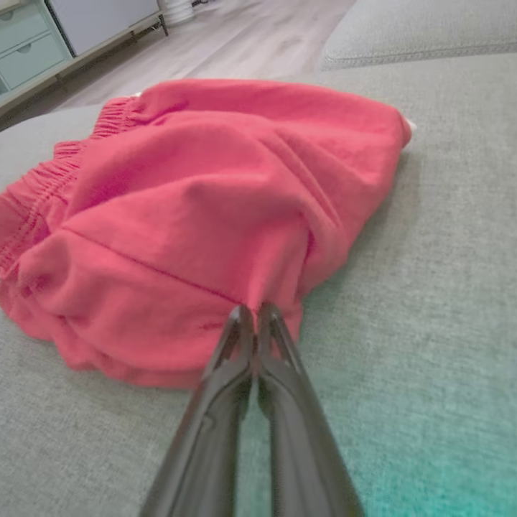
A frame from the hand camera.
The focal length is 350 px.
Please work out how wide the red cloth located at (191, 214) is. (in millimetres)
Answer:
The breadth of the red cloth located at (191, 214) is about 149 mm.
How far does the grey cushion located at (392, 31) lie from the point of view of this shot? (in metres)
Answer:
From the lens, the grey cushion located at (392, 31) is about 0.423 m away.
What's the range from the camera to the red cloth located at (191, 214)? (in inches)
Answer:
Looking through the camera, the red cloth located at (191, 214) is about 4.1 in away.
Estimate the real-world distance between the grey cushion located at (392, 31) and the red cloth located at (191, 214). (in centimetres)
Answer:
Taking depth into account, the grey cushion located at (392, 31) and the red cloth located at (191, 214) are 47.3 cm apart.
